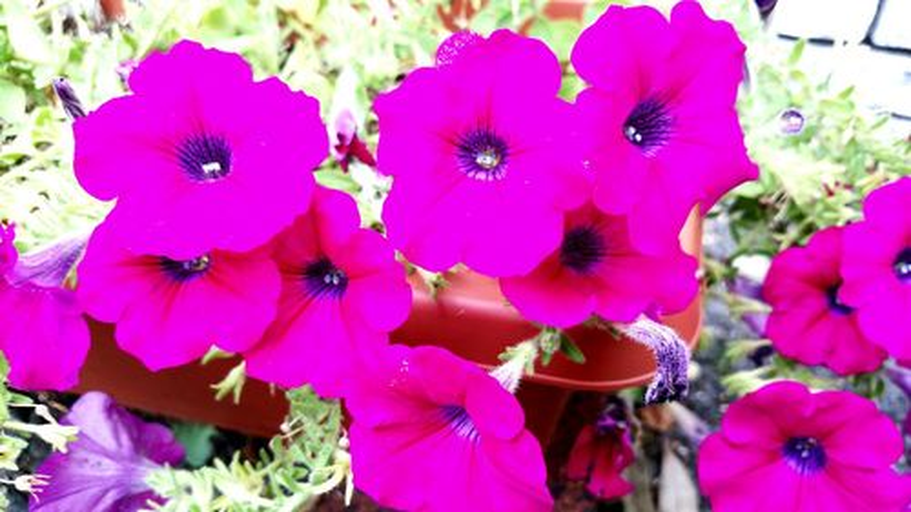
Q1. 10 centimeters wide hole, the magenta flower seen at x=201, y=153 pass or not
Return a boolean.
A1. true

